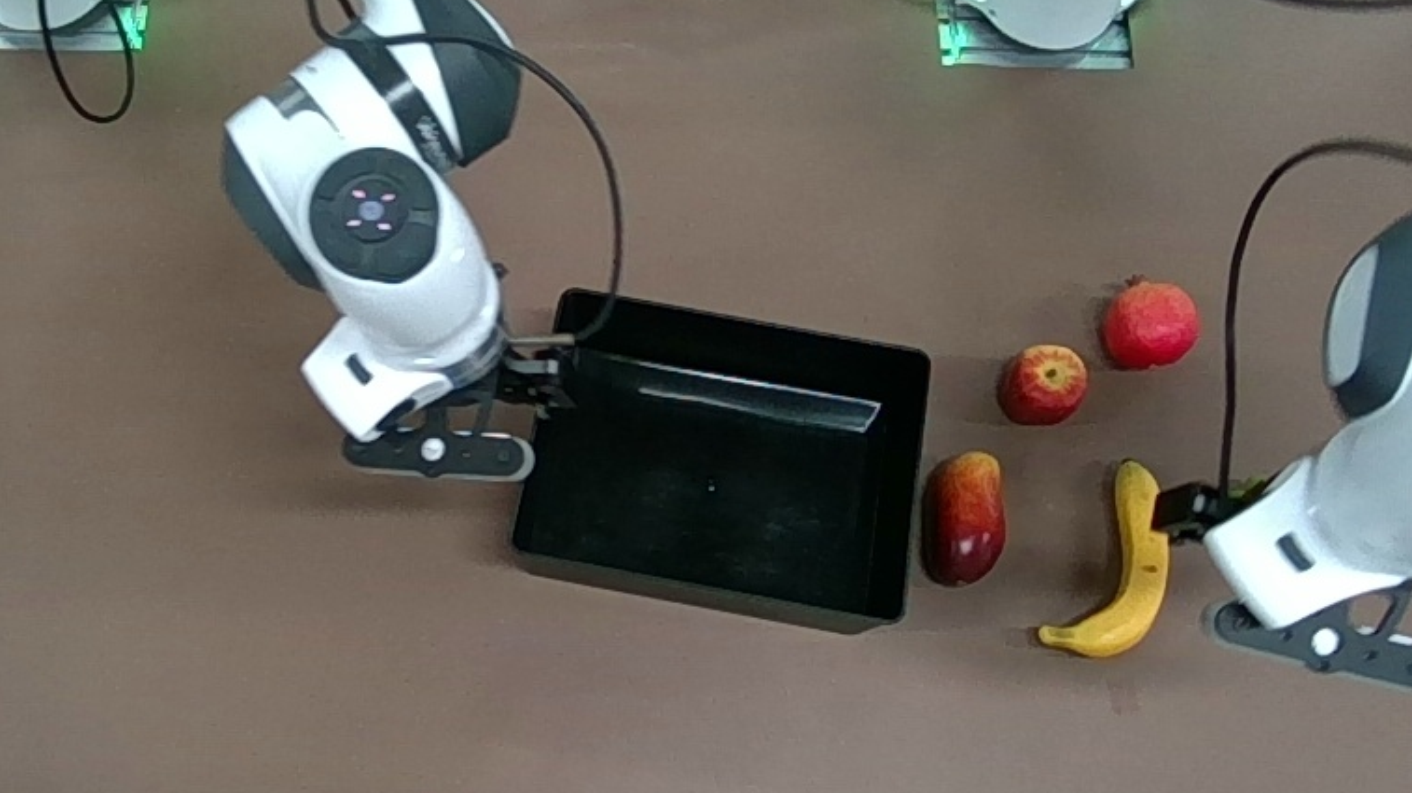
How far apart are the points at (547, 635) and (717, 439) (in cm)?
23.9
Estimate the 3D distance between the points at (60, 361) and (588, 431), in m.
0.501
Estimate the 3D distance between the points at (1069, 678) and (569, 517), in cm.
45.2
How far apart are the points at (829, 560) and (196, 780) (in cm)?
57.6
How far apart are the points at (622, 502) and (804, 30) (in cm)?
54.8
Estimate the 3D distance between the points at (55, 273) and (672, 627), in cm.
67.8
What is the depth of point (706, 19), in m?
1.262
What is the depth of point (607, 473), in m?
1.103
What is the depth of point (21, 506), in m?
1.098
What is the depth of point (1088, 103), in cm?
123.5
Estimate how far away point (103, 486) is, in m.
1.104
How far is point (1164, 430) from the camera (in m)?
1.124
